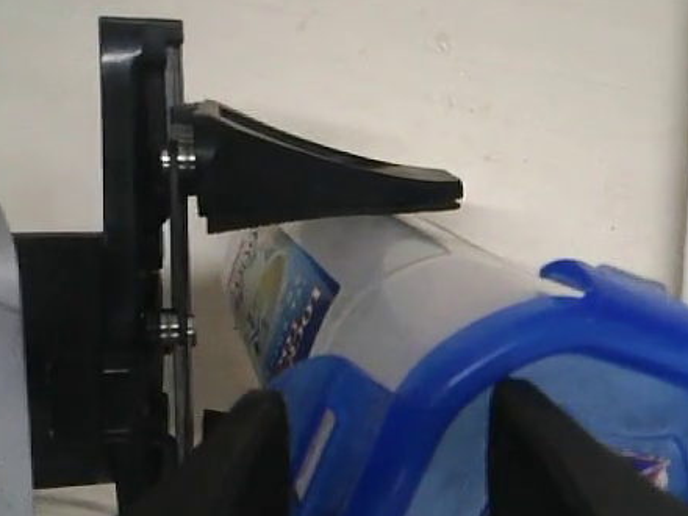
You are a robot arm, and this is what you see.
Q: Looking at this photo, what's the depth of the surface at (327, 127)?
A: About 12.3in.
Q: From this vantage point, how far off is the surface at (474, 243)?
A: About 11.9in.
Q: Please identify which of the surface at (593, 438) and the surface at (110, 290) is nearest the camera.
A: The surface at (593, 438).
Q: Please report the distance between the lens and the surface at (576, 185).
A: About 11.7in.
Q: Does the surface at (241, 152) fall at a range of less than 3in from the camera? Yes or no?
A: No.
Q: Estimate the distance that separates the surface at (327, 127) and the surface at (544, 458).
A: About 9.3in.
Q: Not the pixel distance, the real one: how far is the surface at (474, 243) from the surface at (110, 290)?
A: About 6.6in.
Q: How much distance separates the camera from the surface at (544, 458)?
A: About 3.5in.
